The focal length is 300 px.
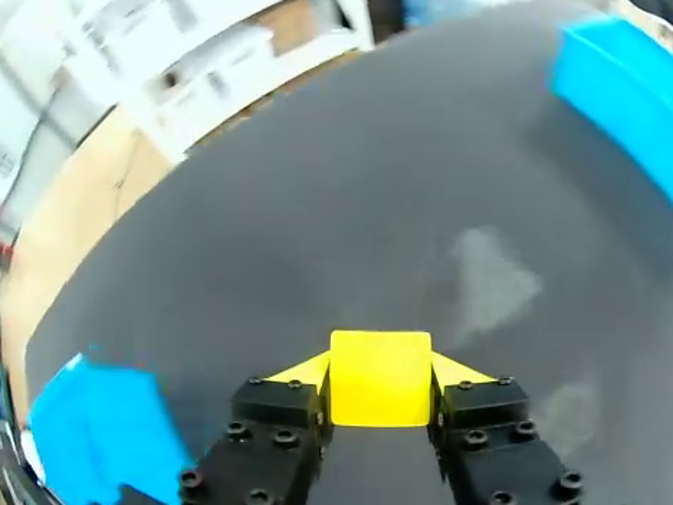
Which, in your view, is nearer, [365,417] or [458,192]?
[365,417]

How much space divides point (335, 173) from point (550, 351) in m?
0.188

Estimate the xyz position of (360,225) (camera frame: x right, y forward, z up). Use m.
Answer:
(0.015, 0.196, 0.018)

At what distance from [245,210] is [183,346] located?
0.111 m

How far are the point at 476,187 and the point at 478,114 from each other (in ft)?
0.252

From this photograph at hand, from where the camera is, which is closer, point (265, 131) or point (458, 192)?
point (458, 192)

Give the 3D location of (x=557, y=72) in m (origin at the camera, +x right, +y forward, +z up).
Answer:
(0.193, 0.183, 0.164)

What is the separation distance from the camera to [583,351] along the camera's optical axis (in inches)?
5.18

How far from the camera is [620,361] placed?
0.392ft

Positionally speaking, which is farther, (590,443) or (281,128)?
(281,128)

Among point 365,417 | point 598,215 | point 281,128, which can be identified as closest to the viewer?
point 365,417

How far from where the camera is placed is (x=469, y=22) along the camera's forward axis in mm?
274

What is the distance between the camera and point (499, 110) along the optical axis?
8.22 inches

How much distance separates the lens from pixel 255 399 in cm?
8.2

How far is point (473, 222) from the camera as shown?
179mm

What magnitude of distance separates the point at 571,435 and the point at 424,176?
20.1cm

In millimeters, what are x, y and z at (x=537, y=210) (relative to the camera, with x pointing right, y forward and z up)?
(135, 171, 28)

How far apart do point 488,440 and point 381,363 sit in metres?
0.048

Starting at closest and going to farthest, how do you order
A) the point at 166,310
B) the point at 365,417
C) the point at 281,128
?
the point at 365,417 < the point at 166,310 < the point at 281,128

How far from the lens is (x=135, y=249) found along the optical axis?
0.237 metres

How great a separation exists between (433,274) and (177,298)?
7.25 inches

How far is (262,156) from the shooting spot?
239 mm

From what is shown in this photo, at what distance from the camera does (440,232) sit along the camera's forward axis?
0.182 metres
